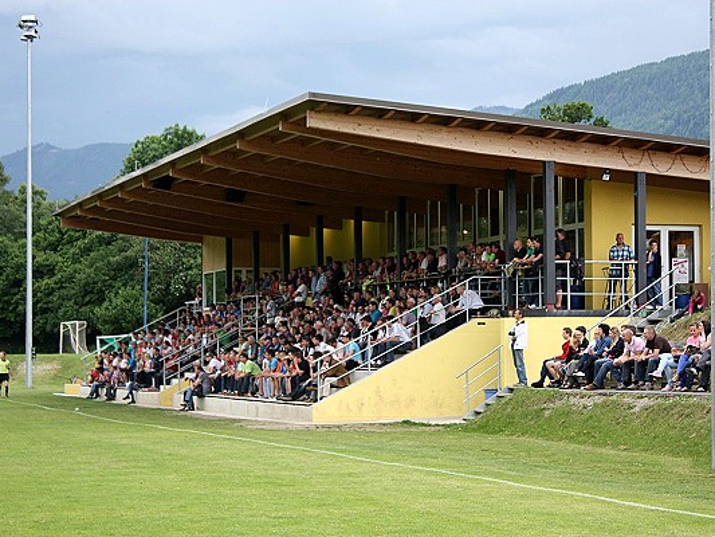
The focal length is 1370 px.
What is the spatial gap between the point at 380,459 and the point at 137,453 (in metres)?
3.59

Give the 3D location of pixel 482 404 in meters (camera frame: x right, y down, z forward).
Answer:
(2.42, 2.64, 26.61)

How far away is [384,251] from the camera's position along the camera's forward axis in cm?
4260

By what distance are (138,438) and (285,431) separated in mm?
3227

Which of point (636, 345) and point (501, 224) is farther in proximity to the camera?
point (501, 224)

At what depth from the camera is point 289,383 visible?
29711 millimetres

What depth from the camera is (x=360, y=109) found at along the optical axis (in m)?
27.1

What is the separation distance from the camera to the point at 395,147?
28.5 meters

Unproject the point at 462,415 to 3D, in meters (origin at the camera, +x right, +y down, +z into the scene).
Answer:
(2.20, 3.08, 28.82)

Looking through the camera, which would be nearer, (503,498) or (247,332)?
(503,498)

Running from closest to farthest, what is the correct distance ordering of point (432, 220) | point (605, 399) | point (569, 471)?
1. point (569, 471)
2. point (605, 399)
3. point (432, 220)

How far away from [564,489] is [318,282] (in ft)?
84.6

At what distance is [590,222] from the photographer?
31248 millimetres

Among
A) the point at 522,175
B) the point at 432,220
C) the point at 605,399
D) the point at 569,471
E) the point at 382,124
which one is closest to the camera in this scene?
the point at 569,471

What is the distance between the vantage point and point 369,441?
22.1 m

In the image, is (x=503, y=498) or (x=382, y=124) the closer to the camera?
(x=503, y=498)

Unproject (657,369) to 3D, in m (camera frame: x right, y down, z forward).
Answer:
(4.84, 1.63, 22.14)

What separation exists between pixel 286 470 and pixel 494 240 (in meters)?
19.8

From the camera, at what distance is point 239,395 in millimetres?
32673

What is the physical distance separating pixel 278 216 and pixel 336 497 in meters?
32.1

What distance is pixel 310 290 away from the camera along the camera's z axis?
4106 cm

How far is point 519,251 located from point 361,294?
590cm

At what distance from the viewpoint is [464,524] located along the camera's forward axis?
11231 millimetres
